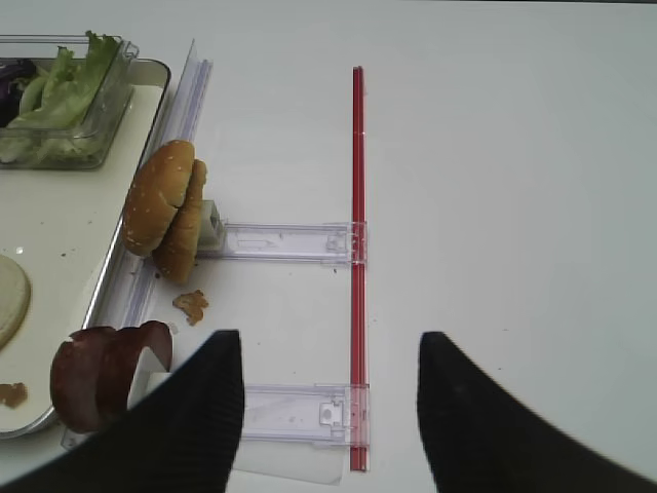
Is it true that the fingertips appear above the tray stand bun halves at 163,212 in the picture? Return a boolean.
false
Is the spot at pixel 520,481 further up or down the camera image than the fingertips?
down
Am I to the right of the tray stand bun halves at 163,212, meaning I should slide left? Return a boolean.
true
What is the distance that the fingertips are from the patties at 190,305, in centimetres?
approx. 27.2cm
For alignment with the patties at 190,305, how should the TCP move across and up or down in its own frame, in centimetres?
left 10.2cm, down 11.3cm
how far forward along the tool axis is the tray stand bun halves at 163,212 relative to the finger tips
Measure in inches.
approx. 7.9in
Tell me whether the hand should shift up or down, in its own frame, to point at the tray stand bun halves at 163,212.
down
